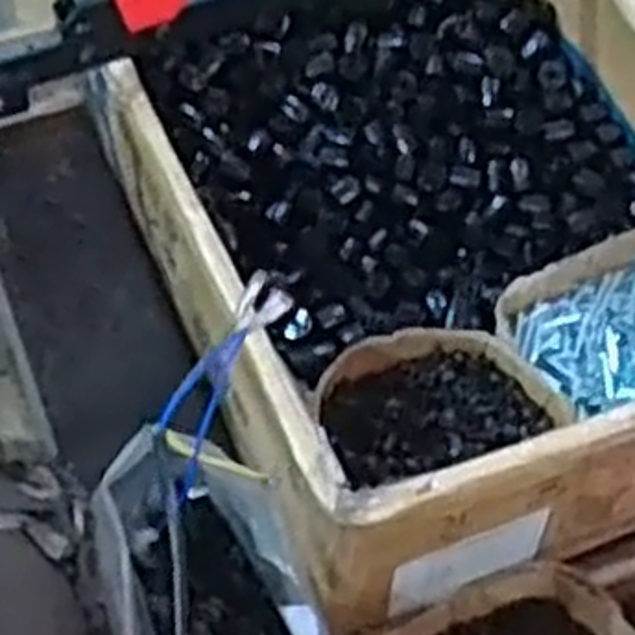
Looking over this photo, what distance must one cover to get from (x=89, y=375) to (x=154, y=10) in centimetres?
29.2

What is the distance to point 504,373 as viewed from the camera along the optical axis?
2.818 feet

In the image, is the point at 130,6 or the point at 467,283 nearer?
the point at 130,6

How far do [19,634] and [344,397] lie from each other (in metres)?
0.278

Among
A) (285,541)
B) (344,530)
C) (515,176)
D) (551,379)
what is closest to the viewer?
(344,530)

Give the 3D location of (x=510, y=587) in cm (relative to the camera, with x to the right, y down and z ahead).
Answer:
(12.0, 16.8, 81.9)

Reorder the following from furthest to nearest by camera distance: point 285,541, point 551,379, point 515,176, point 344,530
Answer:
point 515,176 → point 551,379 → point 285,541 → point 344,530

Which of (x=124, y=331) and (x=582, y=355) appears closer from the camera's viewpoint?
(x=582, y=355)

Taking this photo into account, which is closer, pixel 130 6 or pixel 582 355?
pixel 130 6

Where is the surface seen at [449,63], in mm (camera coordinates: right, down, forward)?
(97, -187, 988)

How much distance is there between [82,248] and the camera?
3.289 ft

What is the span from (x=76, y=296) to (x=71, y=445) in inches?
4.41

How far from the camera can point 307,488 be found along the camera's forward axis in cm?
71.0

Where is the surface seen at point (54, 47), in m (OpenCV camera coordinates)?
(-0.156, -0.160, 0.793)

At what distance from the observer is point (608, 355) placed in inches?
35.07

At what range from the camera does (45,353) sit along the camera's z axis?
0.960 metres

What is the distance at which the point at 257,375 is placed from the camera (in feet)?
2.390

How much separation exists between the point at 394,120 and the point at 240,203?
0.450 feet

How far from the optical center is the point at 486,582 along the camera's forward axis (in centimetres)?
80.9

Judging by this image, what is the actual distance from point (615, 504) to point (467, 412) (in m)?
0.113

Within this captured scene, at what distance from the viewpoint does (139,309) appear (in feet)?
3.230

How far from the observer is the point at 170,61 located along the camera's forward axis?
0.968 metres

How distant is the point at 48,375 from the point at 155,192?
0.657ft
